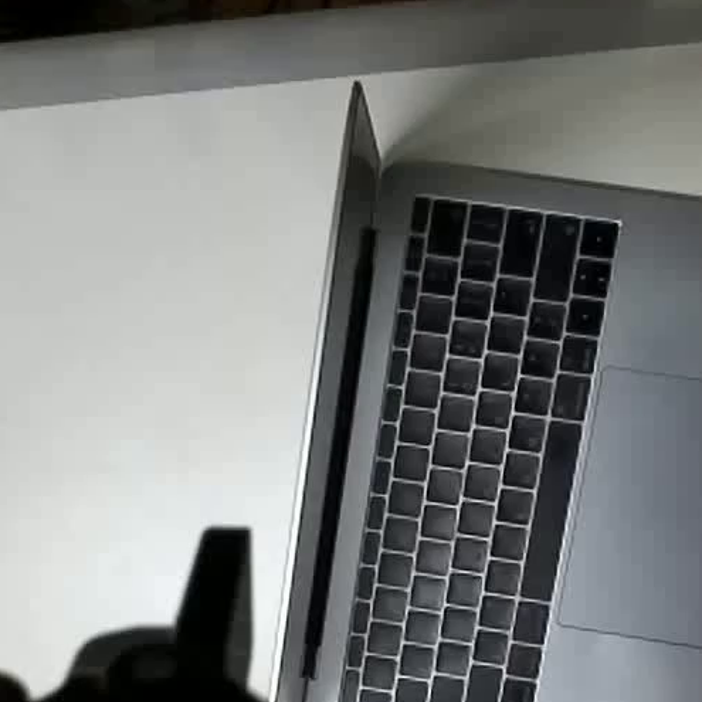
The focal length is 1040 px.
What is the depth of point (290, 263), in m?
0.53
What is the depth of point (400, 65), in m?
0.51
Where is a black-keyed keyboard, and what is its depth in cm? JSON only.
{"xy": [509, 268], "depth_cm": 51.9}
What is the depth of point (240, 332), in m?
0.54
